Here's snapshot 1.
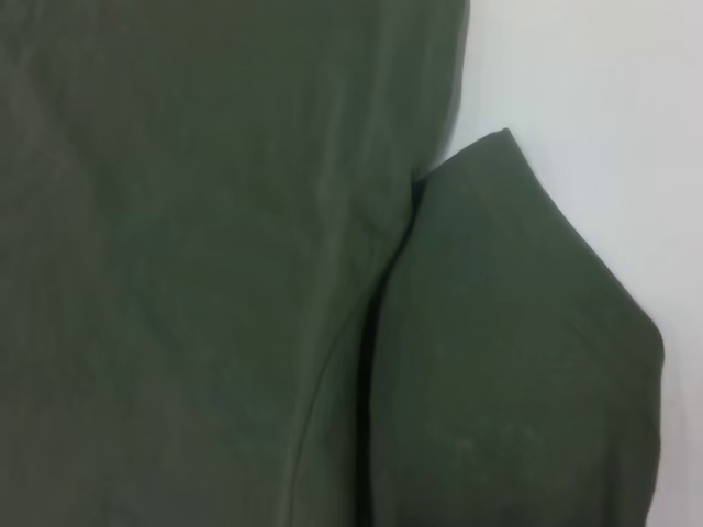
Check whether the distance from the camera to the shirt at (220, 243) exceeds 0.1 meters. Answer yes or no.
Yes.

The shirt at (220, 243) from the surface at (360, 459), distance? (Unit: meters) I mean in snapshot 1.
Approx. 0.104 meters.

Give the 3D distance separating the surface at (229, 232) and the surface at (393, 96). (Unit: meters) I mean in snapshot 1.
Approx. 0.087 meters.

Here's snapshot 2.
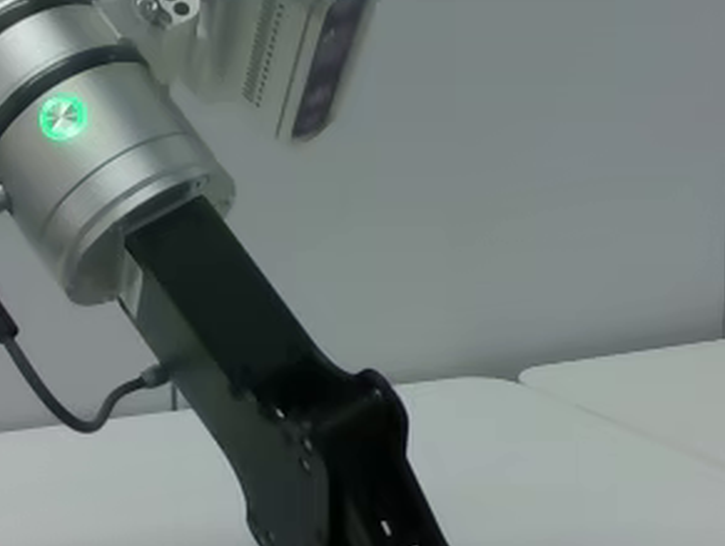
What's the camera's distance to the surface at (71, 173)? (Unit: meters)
Approx. 0.452 meters.

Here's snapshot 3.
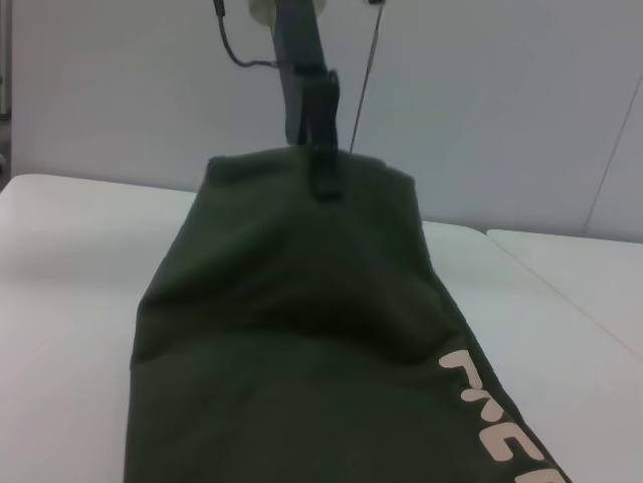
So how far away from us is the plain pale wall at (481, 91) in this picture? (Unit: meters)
Approx. 0.819 meters.

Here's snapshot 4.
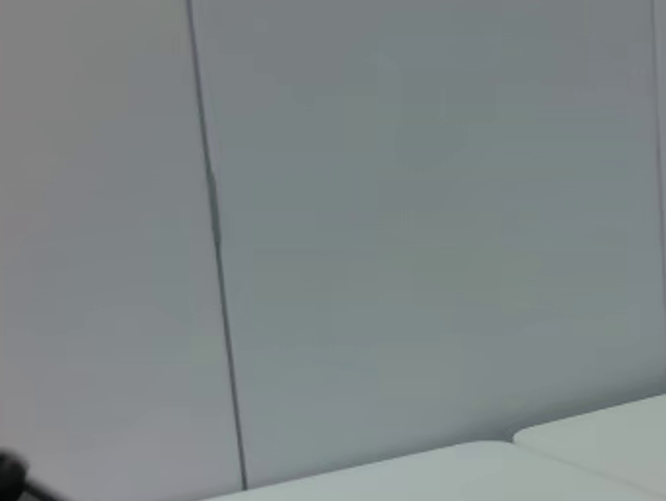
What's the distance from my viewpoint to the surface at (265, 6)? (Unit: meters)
Approx. 0.848 meters.

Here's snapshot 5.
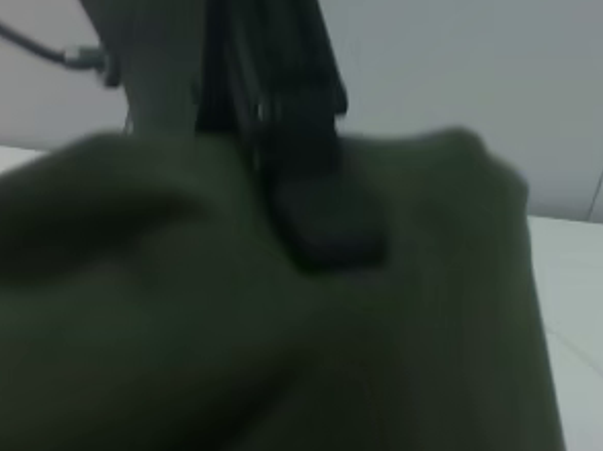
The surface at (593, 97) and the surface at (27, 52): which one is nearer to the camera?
The surface at (27, 52).

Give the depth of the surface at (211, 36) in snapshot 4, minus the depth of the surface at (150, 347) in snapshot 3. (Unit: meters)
0.436 meters.

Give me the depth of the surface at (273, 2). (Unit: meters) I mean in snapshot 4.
Approx. 0.850 meters.

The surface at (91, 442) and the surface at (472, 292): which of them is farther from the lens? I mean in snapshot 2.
The surface at (472, 292).

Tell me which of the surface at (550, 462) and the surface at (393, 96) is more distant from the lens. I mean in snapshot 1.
The surface at (393, 96).

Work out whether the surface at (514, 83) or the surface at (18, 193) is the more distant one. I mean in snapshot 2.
The surface at (514, 83).

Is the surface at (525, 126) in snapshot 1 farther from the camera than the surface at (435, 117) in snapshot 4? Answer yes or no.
No.

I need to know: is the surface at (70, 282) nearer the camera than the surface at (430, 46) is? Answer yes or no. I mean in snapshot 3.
Yes.

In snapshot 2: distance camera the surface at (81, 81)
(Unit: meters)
Approx. 0.460 meters.

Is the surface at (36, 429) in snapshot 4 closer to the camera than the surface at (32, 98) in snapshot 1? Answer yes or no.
No.

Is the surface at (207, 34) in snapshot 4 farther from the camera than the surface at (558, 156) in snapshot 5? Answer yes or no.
No.

